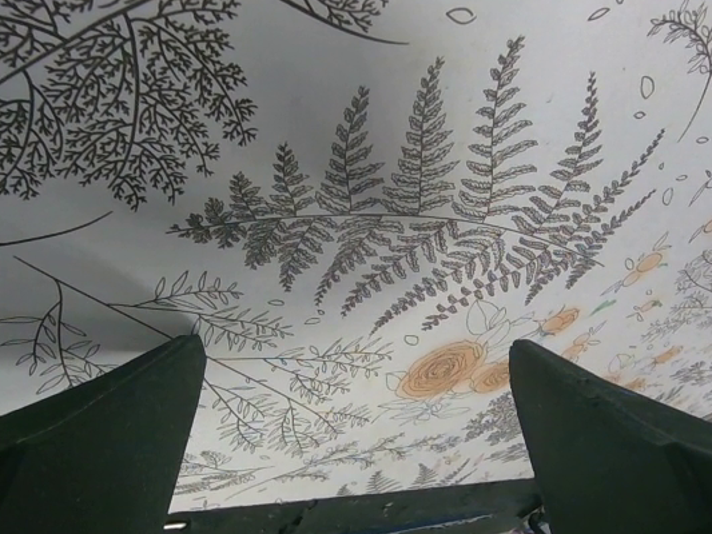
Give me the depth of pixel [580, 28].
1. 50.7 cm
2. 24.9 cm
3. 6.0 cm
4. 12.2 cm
4
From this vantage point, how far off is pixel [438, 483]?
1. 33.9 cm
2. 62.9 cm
1
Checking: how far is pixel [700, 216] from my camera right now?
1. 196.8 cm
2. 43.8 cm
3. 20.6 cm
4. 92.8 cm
3
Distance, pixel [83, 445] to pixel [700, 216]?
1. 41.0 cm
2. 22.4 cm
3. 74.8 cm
2
